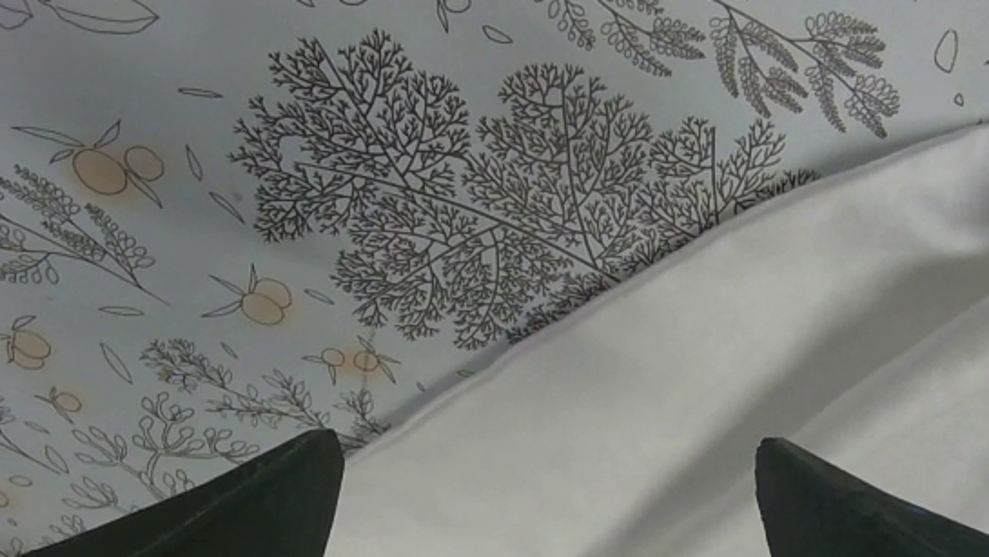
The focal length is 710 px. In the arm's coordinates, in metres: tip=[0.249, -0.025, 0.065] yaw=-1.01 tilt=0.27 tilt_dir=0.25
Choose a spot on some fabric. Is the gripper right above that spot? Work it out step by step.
Fabric: at (919, 316)
Spot straight below the gripper: (528, 316)
Gap right in the picture ≈ 0.107 m
Gap up in the picture ≈ -0.001 m
Picture right, in the arm's axes = (cos(yaw), sin(yaw)) = (cos(-1.01), sin(-1.01)) = (0.532, -0.847)
Picture up, in the arm's axes = (-sin(yaw), cos(yaw)) = (0.847, 0.532)
Move = gap right · picture right + gap up · picture up = 0.107 · (0.532, -0.847) + (-0.001) · (0.847, 0.532) = (0.056, -0.091) m
New position = tip + move = (0.249, -0.025) + (0.056, -0.091) = (0.305, -0.116) m
Length of the move = √(0.056² + (-0.091)²) = 0.107 m
Lined up (within 0.02 m)? 0.107 ≥ 0.02, so no
